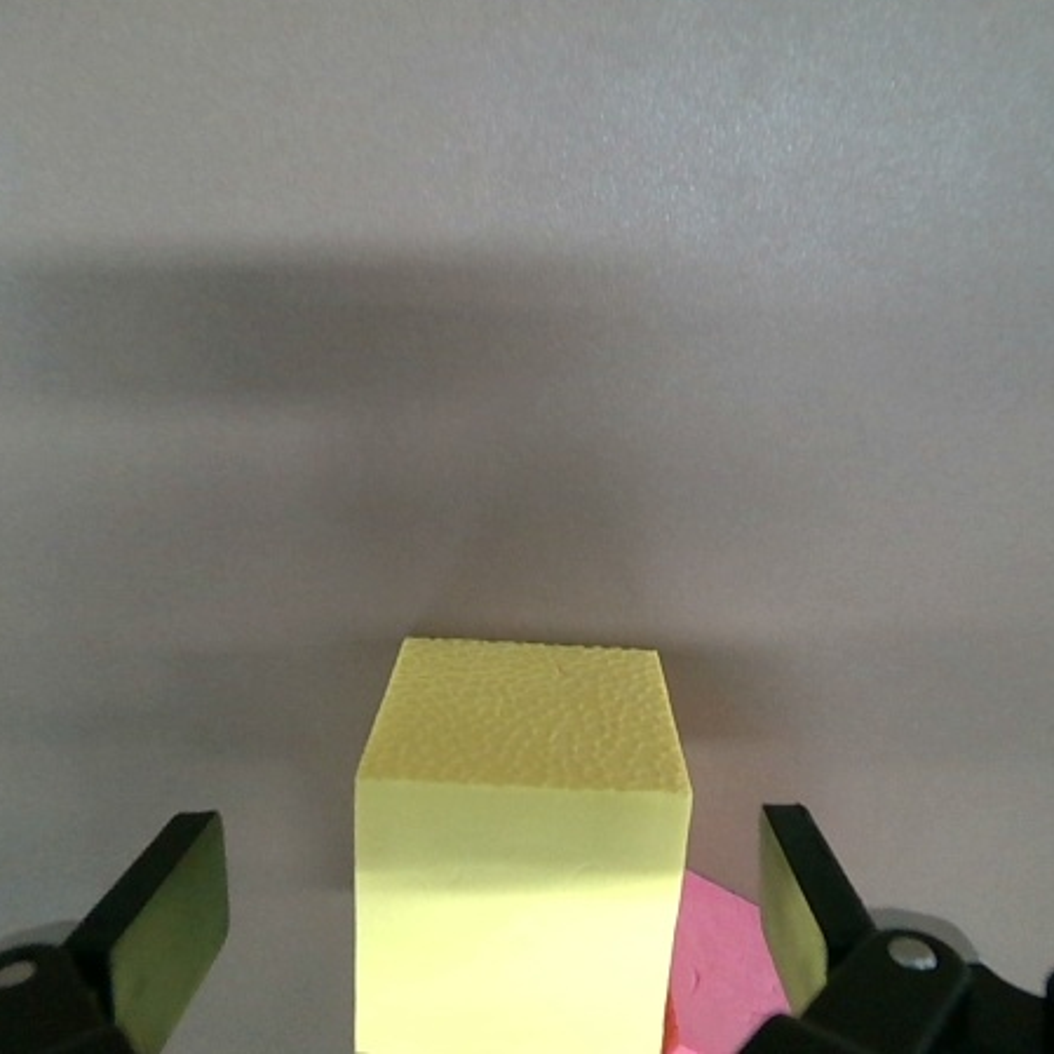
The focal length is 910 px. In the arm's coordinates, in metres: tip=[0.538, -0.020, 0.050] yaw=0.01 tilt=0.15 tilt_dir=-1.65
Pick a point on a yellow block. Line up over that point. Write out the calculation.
Yellow block: at (524, 796)
Where the gripper would land: (492, 825)
Error right in the image ≈ 0.006 m
Error up in the image ≈ 0.006 m
Image right, in the arm's axes = (cos(yaw), sin(yaw)) = (cos(0.01), sin(0.01)) = (1.000, 0.010)
Image up, in the arm's axes = (-sin(yaw), cos(yaw)) = (-0.010, 1.000)
Move = error right * image right + error up * image up = 0.006 * (1.000, 0.010) + 0.006 * (-0.010, 1.000) = (0.006, 0.006) m
Goal = tip + move = (0.538, -0.020) + (0.006, 0.006) = (0.544, -0.014) m
Distance to move = sqrt(0.006^2 + 0.006^2) = 0.008 m
Lined up already (within 0.02 m)? 0.008 < 0.02, so yes
